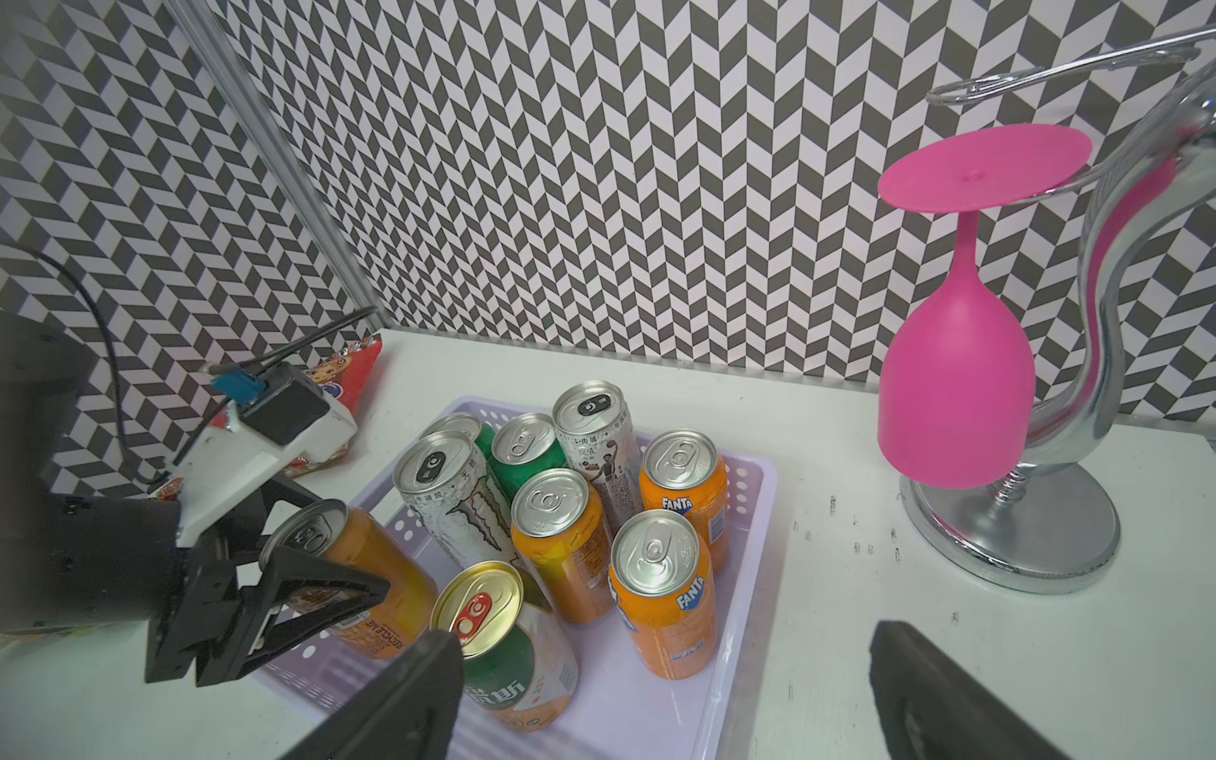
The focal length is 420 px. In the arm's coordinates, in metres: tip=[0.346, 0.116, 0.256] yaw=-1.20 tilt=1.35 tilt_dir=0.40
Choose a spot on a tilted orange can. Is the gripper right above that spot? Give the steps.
Tilted orange can: pixel (407, 610)
Where the gripper would land: below the image
Offset right in the image ≈ -0.189 m
Offset up in the image ≈ 0.099 m
Image right, in the arm's axes = (cos(yaw), sin(yaw)) = (cos(-1.20), sin(-1.20)) = (0.362, -0.932)
Image up, in the arm's axes = (-sin(yaw), cos(yaw)) = (0.932, 0.362)
Move = offset right * image right + offset up * image up = -0.189 * (0.362, -0.932) + 0.099 * (0.932, 0.362) = (0.024, 0.212) m
New position = tip + move = (0.346, 0.116) + (0.024, 0.212) = (0.370, 0.328) m
Length of the move = sqrt(0.024^2 + 0.212^2) = 0.213 m
Lined up (within 0.02 m)? 0.213 >= 0.02, so no
